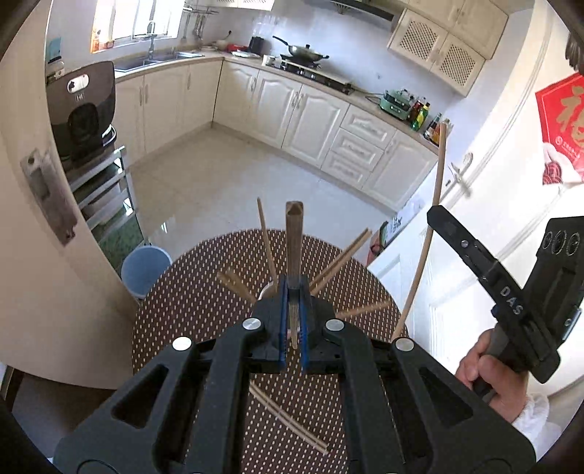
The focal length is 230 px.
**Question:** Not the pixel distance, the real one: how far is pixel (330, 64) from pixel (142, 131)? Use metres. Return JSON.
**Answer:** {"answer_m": 1.720}

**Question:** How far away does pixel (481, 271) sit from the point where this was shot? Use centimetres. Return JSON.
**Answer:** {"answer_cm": 9.2}

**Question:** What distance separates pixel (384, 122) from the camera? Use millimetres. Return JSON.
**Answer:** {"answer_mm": 1444}

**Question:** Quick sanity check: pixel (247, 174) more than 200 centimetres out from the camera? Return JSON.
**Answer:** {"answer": false}

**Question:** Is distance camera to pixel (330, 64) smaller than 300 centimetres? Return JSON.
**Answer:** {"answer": true}

